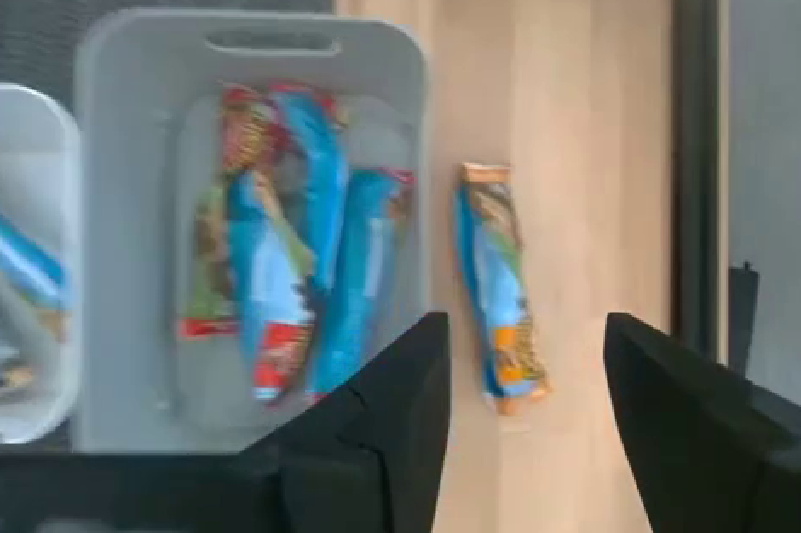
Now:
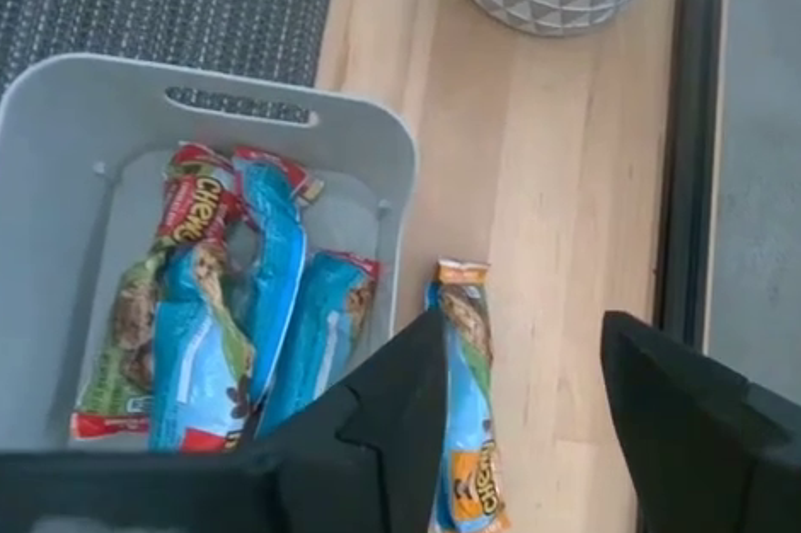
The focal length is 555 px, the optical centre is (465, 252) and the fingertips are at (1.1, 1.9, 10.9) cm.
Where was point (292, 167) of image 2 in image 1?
[323, 95]
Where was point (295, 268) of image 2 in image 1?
[340, 183]
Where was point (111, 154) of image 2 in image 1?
[173, 102]
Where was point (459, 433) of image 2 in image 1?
[496, 312]
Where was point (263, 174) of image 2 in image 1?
[299, 104]
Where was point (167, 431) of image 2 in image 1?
[252, 326]
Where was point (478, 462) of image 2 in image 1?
[516, 335]
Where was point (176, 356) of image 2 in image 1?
[250, 265]
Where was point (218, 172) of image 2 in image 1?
[261, 107]
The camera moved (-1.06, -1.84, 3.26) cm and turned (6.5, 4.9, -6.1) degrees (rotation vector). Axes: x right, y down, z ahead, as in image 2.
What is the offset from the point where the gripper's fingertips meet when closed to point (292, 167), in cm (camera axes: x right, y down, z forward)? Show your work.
Same point in image 1: (323, 95)
Lens distortion: small
Corrected for the turn = (323, 95) rotated by (-6.5, -4.9, 6.1) degrees = (290, 142)
Disparity in y = 142 - 167 = -25 px
Pixels from centre = 142 - 252 = -110 px
Depth = (focal length × move down - pixels from centre × move ahead) / disparity = (555 × (-1.84) - (-110) × 3.26) / (-25) = (-1021.2 - (-358.6)) / (-25) = -662.6 / (-25) = 26.5 cm
Right of the camera = (x - centre x) × depth / focal length = (292 - 465) × 26.5 / 555 = -8.3 cm
Down from the camera = (y - centre y) × depth / focal length = (167 - 252) × 26.5 / 555 = -4.1 cm
Offset = (right, down, depth) - fingertips = (-8.3, -4.1, 26.5) - (1.1, 1.9, 10.9) = (-9.4, -6.0, 15.6) cm
Between the fingers? no
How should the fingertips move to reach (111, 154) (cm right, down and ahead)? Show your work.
Same point in image 1: (173, 102)
Lens distortion: small
Corrected for the turn = (173, 102) rotated by (-6.5, -4.9, 6.1) degrees = (134, 129)
Disparity in y = 129 - 154 = -25 px
Pixels from centre = 129 - 252 = -123 px
Depth = (focal length × move down - pixels from centre × move ahead) / disparity = (555 × (-1.84) - (-123) × 3.26) / (-25) = (-1021.2 - (-400.98)) / (-25) = -620.22 / (-25) = 24.8 cm
Right of the camera ≈ -16.0 cm
Down from the camera ≈ -4.4 cm
Offset = (right, down, depth) - fingertips = (-16.0, -4.4, 24.8) - (1.1, 1.9, 10.9) = (-17.1, -6.3, 13.9) cm
Between the fingers? no
